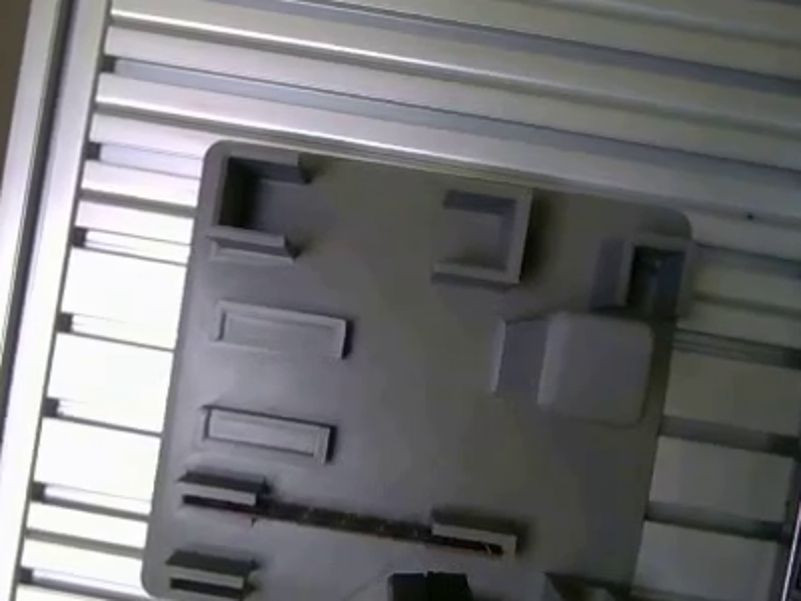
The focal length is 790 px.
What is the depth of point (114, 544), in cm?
36.0
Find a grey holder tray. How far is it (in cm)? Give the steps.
Position in the image: (422, 358)
Edge pixels: (175, 371), (656, 444)
Size in the image = √((656 - 175)² + (444 - 371)²) = 487 px
Actual size ≈ 21.6 cm
Distance = focal length × actual size / size in the image = 790 × 21.6 / 487 = 35.0 cm
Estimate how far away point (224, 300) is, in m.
0.346
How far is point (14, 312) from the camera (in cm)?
36.0
